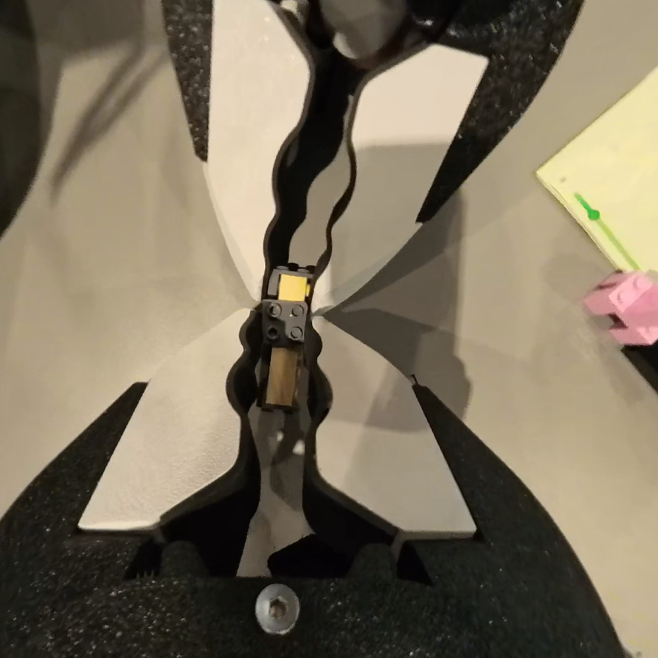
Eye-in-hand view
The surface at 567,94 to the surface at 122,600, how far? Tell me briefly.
That's roughly 22.4 cm.
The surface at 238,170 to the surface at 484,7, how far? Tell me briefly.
That's roughly 6.9 cm.
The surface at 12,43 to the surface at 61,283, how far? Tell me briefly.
That's roughly 10.5 cm.
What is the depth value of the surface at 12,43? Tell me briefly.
Its depth is about 15.1 cm.
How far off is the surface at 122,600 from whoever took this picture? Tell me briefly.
Its depth is about 4.5 cm.
